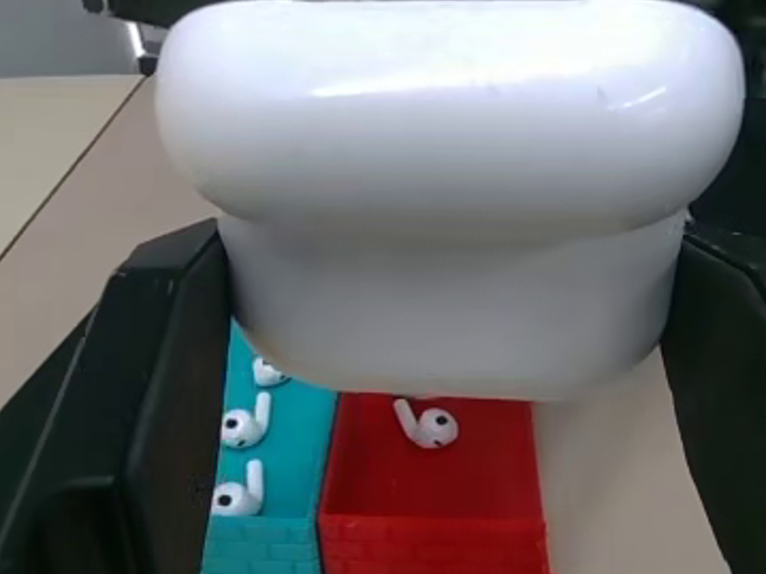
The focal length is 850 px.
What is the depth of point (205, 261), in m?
0.089
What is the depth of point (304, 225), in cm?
8.2
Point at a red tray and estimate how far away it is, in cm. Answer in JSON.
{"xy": [417, 521], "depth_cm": 25.1}
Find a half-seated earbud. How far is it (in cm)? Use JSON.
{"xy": [242, 429], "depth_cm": 31.5}
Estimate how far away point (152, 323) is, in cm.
7.5
